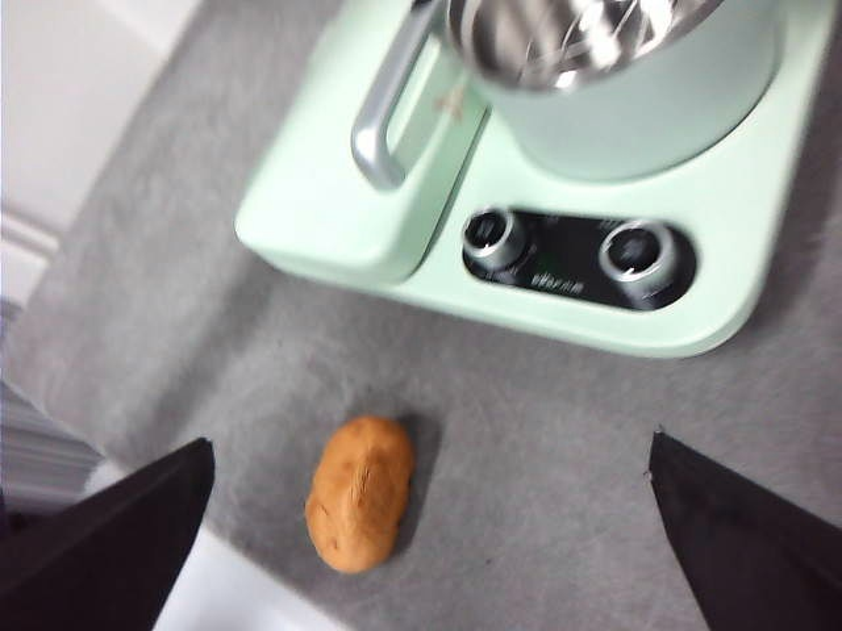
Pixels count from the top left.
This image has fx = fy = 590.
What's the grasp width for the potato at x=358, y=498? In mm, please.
Roughly 60 mm.
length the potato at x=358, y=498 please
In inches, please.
I'd guess 4 in.
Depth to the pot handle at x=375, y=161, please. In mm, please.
352 mm, roughly.
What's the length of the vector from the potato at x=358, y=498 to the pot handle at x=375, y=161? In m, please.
Approximately 0.20 m.
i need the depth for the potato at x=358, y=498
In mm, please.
Around 345 mm.
